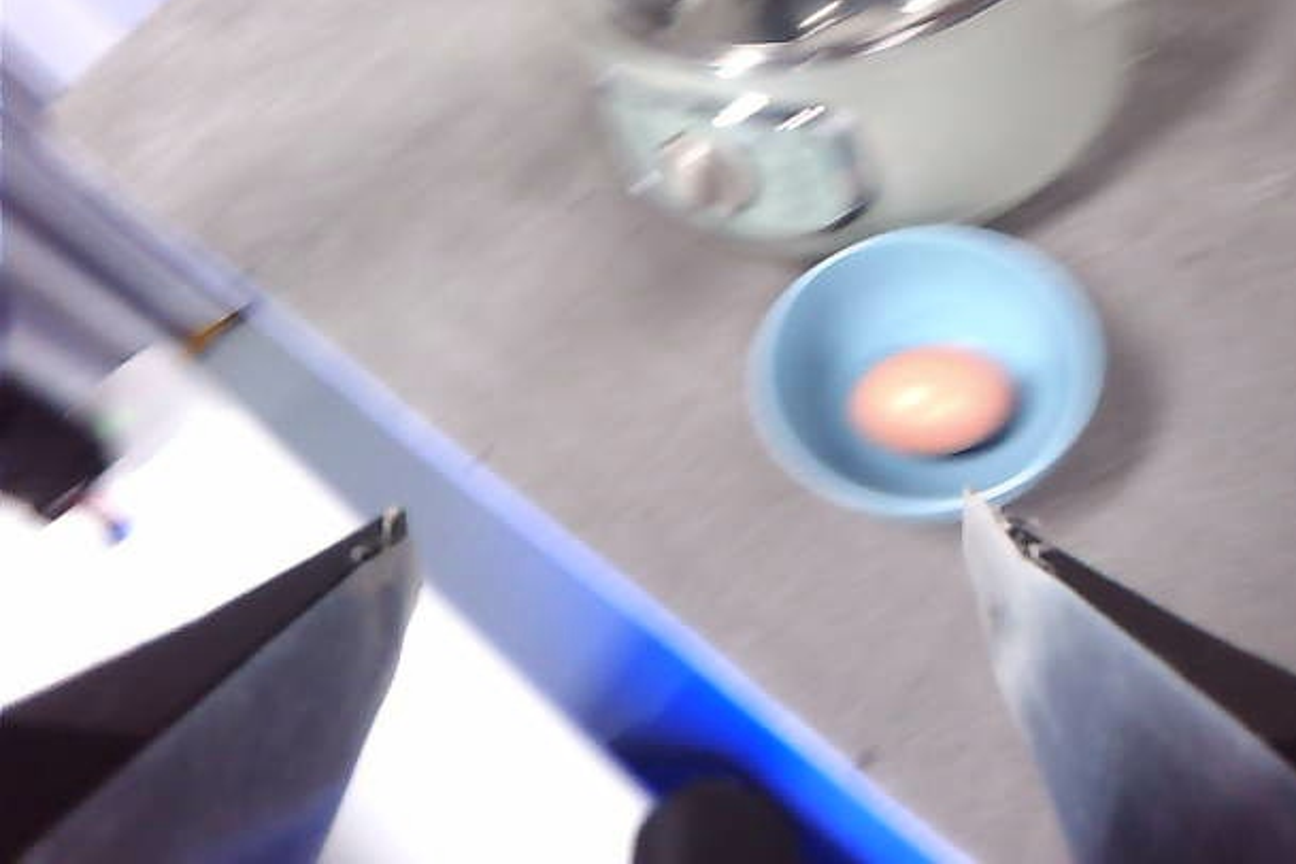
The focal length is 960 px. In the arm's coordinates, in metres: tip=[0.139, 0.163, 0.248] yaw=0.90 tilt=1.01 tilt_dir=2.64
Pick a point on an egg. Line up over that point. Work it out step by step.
Egg: at (933, 401)
Where the gripper would land: (872, 829)
Gap right in the picture ≈ 0.040 m
Gap up in the picture ≈ 0.139 m
Picture right, in the arm's axes = (cos(yaw), sin(yaw)) = (cos(0.90), sin(0.90)) = (0.622, 0.783)
Picture up, in the arm's axes = (-sin(yaw), cos(yaw)) = (-0.783, 0.622)
Move = gap right × picture right + gap up × picture up = 0.040 × (0.622, 0.783) + 0.139 × (-0.783, 0.622) = (-0.084, 0.118) m
New position = tip + move = (0.139, 0.163) + (-0.084, 0.118) = (0.055, 0.281) m
Distance to move = √((-0.084)² + 0.118²) = 0.145 m
Already lined up (within 0.02 m)? 0.145 ≥ 0.02, so no
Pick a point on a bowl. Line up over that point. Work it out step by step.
Bowl: at (982, 290)
Where the gripper would land: (872, 829)
Gap right in the picture ≈ 0.066 m
Gap up in the picture ≈ 0.186 m
Picture right, in the arm's axes = (cos(yaw), sin(yaw)) = (cos(0.90), sin(0.90)) = (0.622, 0.783)
Picture up, in the arm's axes = (-sin(yaw), cos(yaw)) = (-0.783, 0.622)
Move = gap right × picture right + gap up × picture up = 0.066 × (0.622, 0.783) + 0.186 × (-0.783, 0.622) = (-0.105, 0.167) m
New position = tip + move = (0.139, 0.163) + (-0.105, 0.167) = (0.034, 0.330) m
Distance to move = √((-0.105)² + 0.167²) = 0.197 m
Already lined up (within 0.02 m)? 0.197 ≥ 0.02, so no
